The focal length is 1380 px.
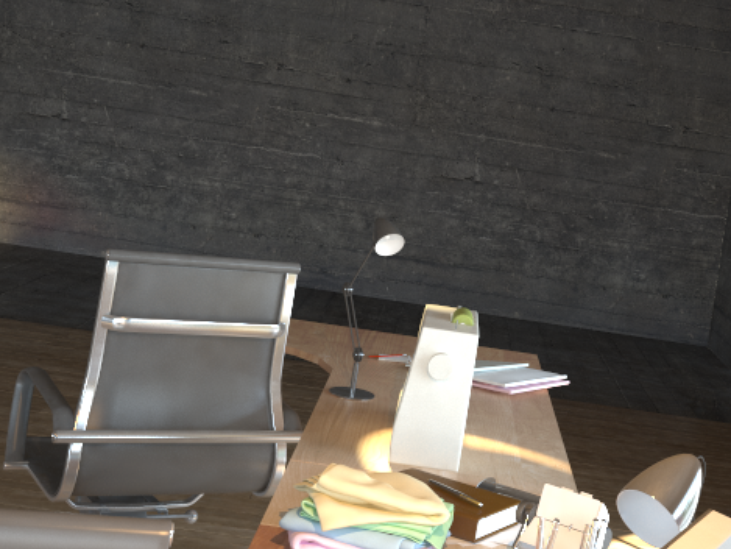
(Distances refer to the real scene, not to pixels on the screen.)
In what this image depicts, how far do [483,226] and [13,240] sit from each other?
336cm

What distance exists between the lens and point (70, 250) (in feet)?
33.8

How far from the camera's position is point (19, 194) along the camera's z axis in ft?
33.7

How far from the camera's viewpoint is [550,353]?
29.2ft

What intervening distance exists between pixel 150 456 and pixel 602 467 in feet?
10.4

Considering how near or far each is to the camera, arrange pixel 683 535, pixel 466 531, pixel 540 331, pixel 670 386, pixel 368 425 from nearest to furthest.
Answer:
pixel 683 535 → pixel 466 531 → pixel 368 425 → pixel 670 386 → pixel 540 331

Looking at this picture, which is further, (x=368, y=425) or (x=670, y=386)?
(x=670, y=386)

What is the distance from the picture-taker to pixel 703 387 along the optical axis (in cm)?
845

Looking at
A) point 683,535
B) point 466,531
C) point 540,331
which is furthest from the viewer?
point 540,331

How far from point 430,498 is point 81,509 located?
1.38 meters

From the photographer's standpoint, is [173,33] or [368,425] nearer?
[368,425]

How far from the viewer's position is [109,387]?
3.11 metres

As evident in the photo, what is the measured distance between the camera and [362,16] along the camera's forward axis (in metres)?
9.93

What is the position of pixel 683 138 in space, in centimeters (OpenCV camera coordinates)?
(231, -97, 988)

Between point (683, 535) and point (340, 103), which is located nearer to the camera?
point (683, 535)

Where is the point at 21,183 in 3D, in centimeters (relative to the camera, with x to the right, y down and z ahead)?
(-245, -67, 1025)

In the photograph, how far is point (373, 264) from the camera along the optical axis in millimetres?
10156

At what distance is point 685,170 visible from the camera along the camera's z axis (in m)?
9.92

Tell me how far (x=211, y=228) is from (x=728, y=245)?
12.2ft

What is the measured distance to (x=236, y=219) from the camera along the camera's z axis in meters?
10.2

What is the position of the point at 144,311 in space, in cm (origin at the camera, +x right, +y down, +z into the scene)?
(-47, 7, 311)

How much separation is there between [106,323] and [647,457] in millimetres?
3667

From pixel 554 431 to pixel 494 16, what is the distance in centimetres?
708
